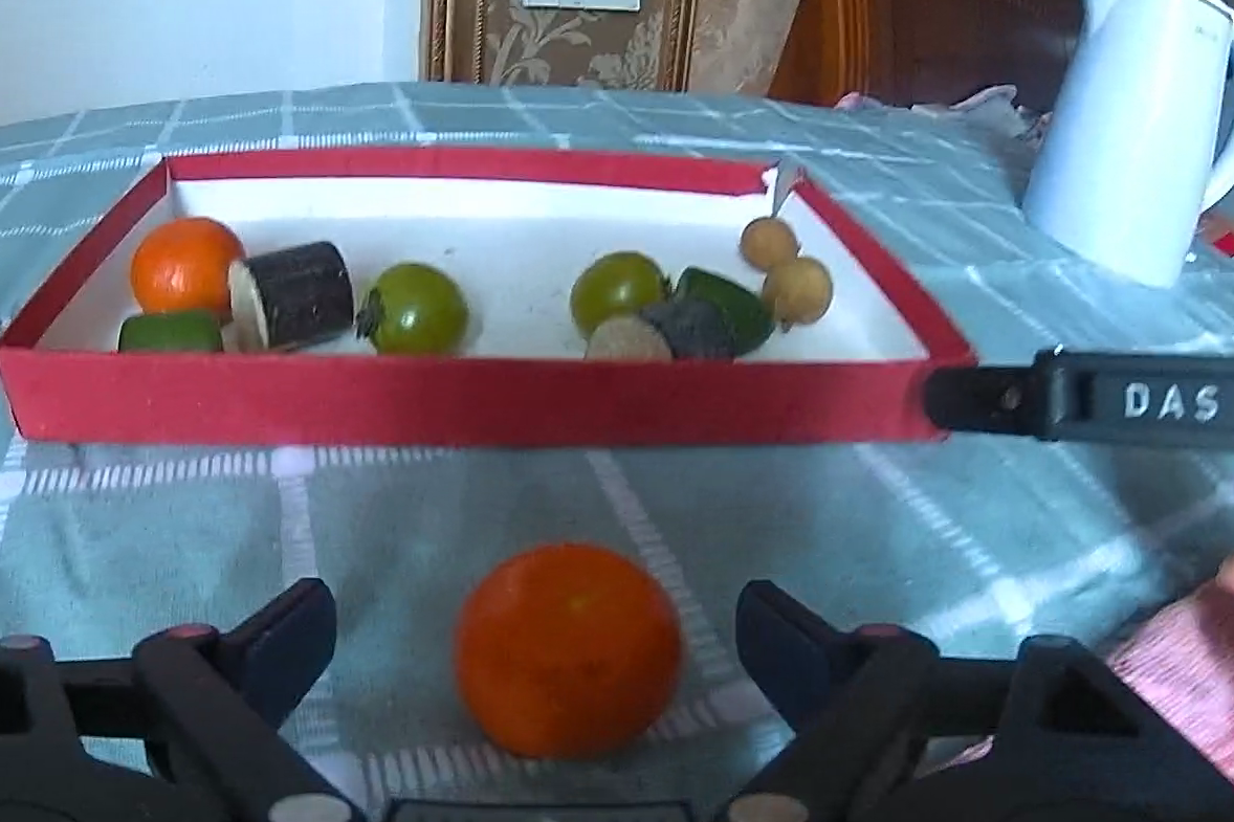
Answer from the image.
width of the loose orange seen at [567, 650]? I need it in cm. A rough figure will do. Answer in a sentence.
The width across the loose orange seen at [567, 650] works out to 4 centimetres.
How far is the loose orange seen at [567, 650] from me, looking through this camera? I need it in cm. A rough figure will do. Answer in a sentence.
The loose orange seen at [567, 650] has a depth from the camera of 13 centimetres.
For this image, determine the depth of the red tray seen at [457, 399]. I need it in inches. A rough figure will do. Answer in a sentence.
The range from the camera to the red tray seen at [457, 399] is 8 inches.
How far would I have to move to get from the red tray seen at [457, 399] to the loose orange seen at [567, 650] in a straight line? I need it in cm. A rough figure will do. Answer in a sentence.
Going straight from the red tray seen at [457, 399] to the loose orange seen at [567, 650] covers 9 centimetres.
